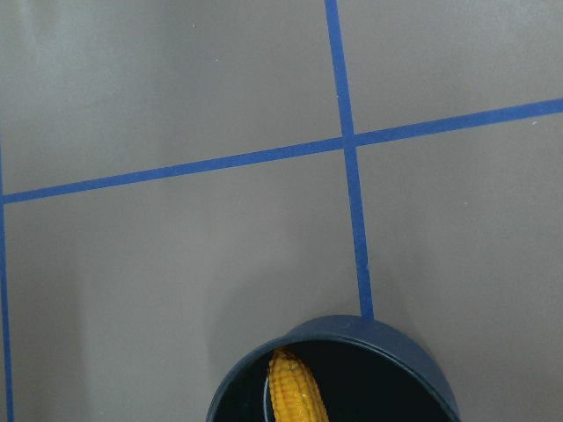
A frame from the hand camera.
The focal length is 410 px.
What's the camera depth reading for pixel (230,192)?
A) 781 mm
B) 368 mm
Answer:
B
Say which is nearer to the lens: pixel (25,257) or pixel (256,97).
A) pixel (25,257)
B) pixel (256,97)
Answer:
B
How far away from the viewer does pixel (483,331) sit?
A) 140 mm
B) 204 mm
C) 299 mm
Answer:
C
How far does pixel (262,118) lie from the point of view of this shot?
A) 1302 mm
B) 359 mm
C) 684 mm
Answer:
B
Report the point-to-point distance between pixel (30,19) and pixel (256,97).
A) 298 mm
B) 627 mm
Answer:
A
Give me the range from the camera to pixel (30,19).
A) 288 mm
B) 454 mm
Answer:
B
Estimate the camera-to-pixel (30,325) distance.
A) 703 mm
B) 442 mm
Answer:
B
